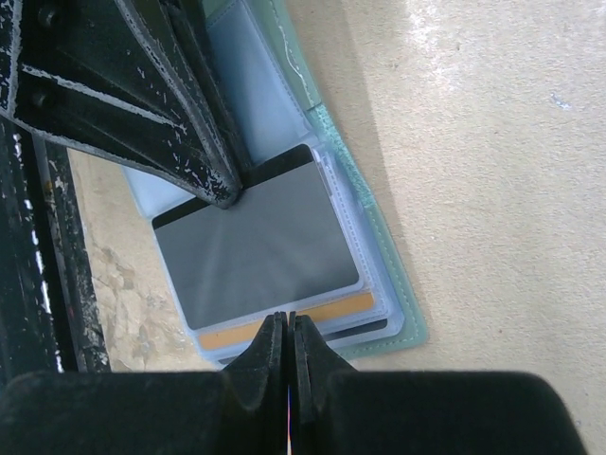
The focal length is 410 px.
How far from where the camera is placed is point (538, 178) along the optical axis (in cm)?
15.2

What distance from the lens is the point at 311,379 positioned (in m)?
0.082

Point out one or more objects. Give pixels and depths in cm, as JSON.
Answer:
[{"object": "card holder", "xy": [405, 318], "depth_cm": 17.0}]

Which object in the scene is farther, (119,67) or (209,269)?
(209,269)

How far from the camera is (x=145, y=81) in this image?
0.437 ft

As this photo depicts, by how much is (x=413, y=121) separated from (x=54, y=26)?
0.129m

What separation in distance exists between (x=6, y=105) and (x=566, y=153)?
19.2cm

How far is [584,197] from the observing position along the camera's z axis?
0.147 m

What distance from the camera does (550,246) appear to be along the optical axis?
15.2 cm

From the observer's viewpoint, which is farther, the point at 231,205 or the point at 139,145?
the point at 231,205

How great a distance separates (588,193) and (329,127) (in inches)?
3.84

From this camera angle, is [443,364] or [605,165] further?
[443,364]

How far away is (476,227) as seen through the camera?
160 millimetres

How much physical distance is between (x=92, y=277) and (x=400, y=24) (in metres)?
0.206

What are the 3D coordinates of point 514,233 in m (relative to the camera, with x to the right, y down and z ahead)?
(0.080, 0.002, 0.156)

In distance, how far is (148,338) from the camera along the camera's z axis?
221 millimetres

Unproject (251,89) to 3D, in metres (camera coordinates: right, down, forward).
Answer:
(-0.022, -0.058, 0.172)

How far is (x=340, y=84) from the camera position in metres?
0.175
